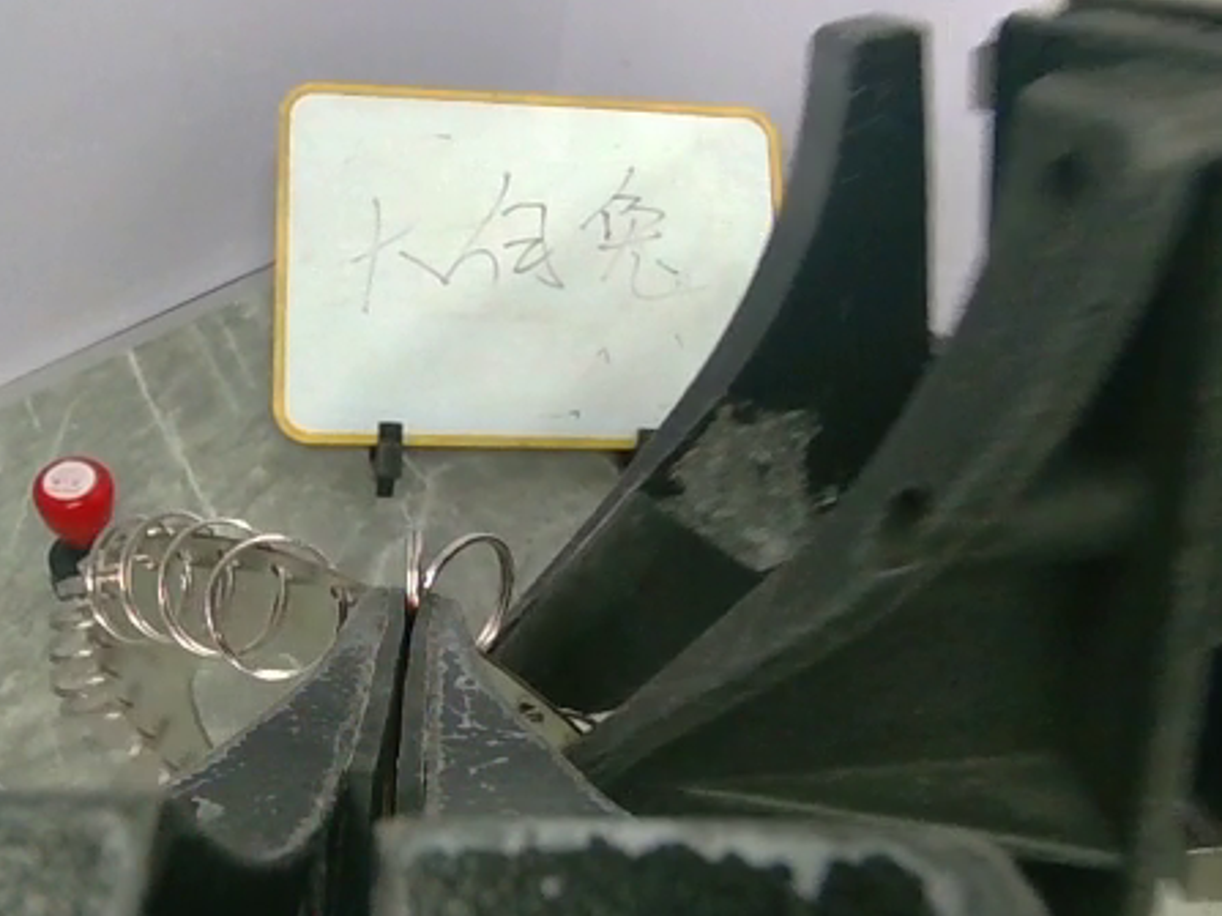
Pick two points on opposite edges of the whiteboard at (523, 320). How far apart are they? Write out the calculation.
Actual size ≈ 21.0 cm
Opposite edges: (518, 445), (532, 98)
Size in pixels = sqrt((532 - 518)^2 + (445 - 98)^2) = 347 px
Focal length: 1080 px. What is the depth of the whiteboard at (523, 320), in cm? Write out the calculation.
Distance = focal length * actual size / size in pixels = 1080 * 21.0 / 347 = 65.4 cm
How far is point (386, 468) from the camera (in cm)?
58.4
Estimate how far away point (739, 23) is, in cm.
68.7
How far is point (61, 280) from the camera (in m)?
0.638
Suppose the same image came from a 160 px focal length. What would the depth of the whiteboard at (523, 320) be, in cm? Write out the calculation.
Distance = focal length * actual size / size in pixels = 160 * 21.0 / 347 = 9.7 cm
